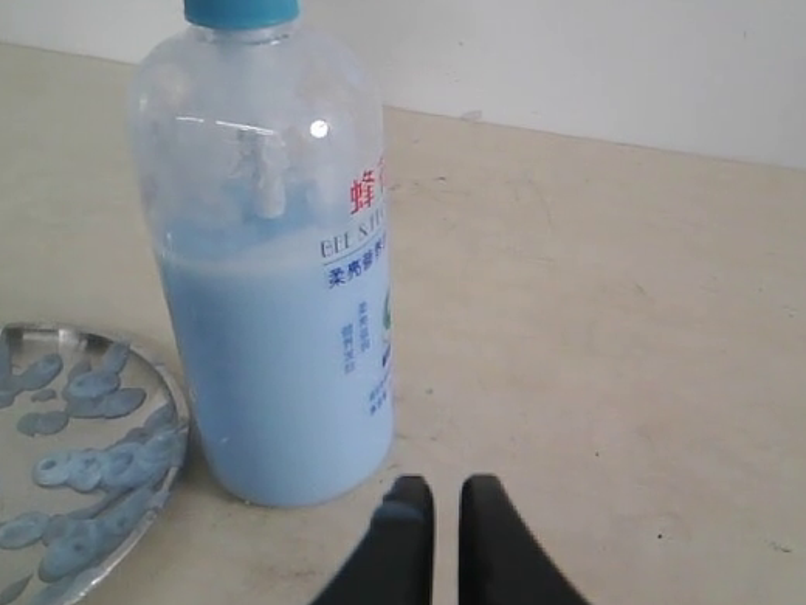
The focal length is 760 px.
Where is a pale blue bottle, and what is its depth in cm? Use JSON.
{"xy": [258, 115], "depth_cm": 23.3}
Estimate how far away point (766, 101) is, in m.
0.552
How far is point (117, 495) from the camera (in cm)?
32.6
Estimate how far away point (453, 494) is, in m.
0.109
